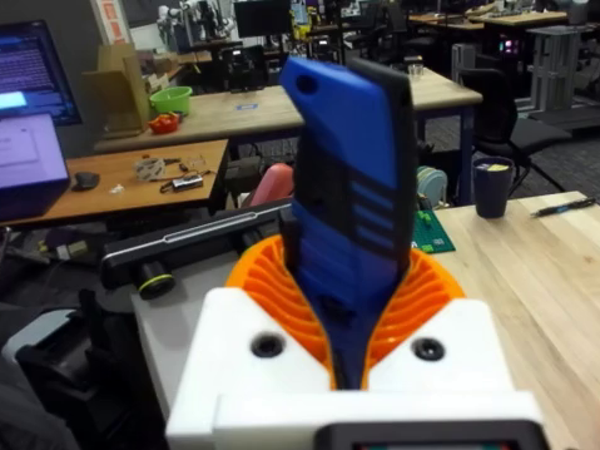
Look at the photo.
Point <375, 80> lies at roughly 0.11 m from the camera.
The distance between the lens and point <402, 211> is 0.12 m.
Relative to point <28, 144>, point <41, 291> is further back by 0.79 m.
